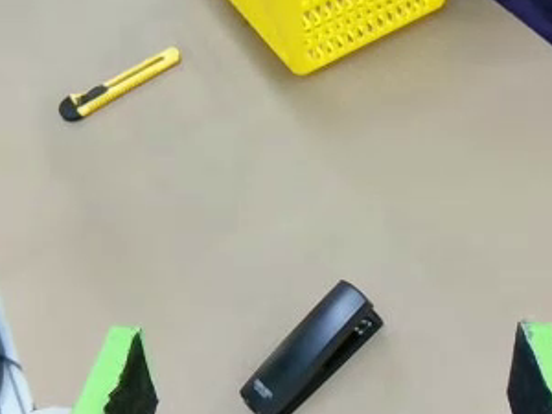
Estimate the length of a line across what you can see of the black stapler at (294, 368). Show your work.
Real size: about 11.2 cm
Endpoints: (252, 411), (364, 299)
Size in pixels = sqrt((364 - 252)^2 + (411 - 299)^2) = 158 px
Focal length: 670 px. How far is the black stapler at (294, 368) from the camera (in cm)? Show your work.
Depth = focal length * real size / size in pixels = 670 * 11.2 / 158 = 47.5 cm
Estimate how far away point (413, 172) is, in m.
0.59
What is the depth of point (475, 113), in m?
0.62
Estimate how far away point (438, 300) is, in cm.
50.6
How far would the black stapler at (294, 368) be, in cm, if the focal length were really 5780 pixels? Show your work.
Depth = focal length * real size / size in pixels = 5780 * 11.2 / 158 = 409.7 cm
